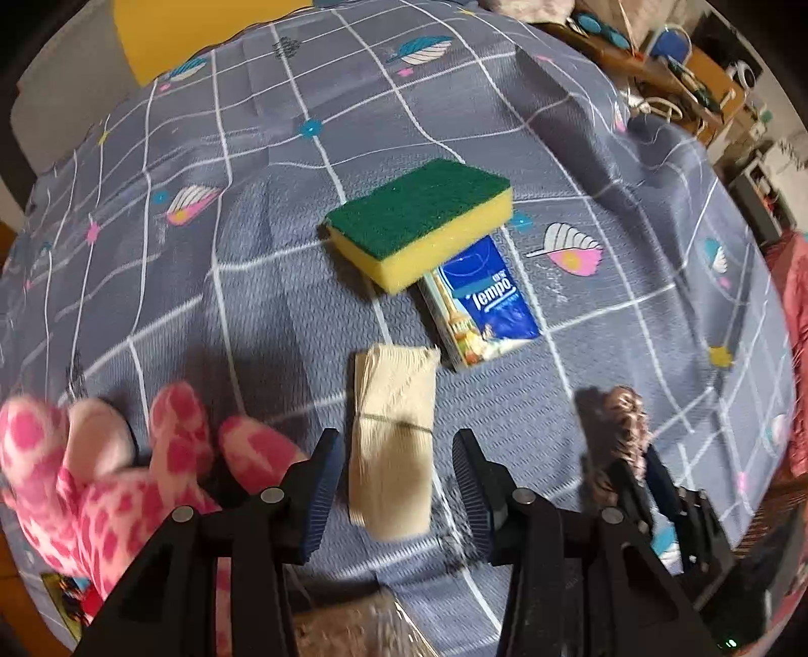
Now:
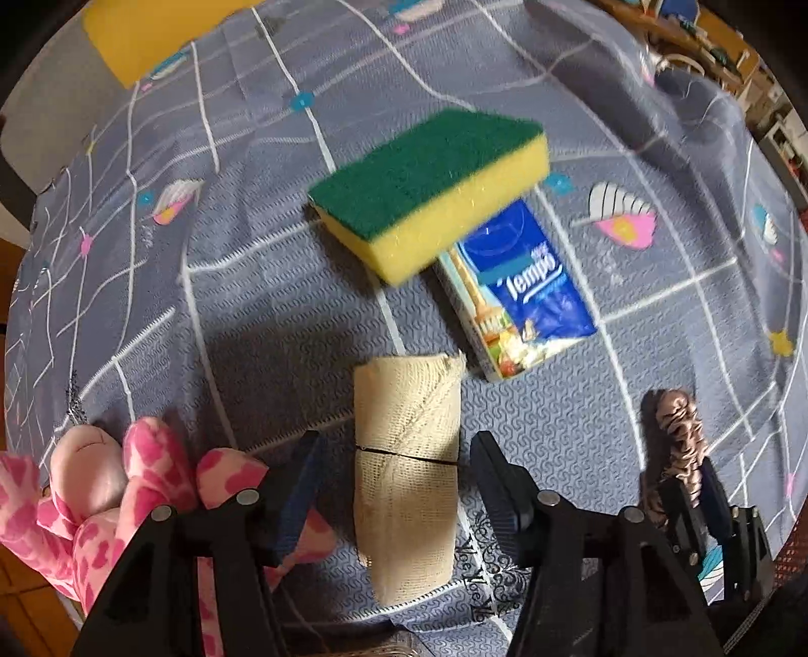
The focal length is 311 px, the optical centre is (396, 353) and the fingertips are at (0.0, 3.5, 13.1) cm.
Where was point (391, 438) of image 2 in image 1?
[382, 412]
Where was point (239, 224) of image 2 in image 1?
[262, 232]
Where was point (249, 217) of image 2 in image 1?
[271, 228]
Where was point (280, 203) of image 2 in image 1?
[298, 220]
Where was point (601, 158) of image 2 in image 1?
[560, 202]
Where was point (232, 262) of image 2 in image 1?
[254, 264]
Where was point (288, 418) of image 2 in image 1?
[296, 394]
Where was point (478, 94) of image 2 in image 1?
[464, 140]
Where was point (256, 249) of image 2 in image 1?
[276, 256]
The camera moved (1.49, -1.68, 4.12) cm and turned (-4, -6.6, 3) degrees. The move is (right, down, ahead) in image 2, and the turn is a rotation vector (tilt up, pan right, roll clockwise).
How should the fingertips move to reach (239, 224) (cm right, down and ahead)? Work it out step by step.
Same point in image 1: (262, 232)
Lens distortion: too large to triangulate
Estimated depth ~ 15.2 cm
Right of the camera ~ -9.1 cm
Down from the camera ~ -7.5 cm
Offset = (right, down, depth) - fingertips = (-9.1, -7.5, 15.2) - (0.0, 3.5, 13.1) = (-9.1, -11.0, 2.1) cm
Between the fingers? no
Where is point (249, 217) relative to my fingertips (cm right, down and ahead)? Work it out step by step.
Same point in image 1: (271, 228)
Lens distortion: too large to triangulate
Estimated depth ~ 15.2 cm
Right of the camera ~ -8.5 cm
Down from the camera ~ -7.8 cm
Offset = (right, down, depth) - fingertips = (-8.5, -7.8, 15.2) - (0.0, 3.5, 13.1) = (-8.5, -11.3, 2.1) cm
Between the fingers? no
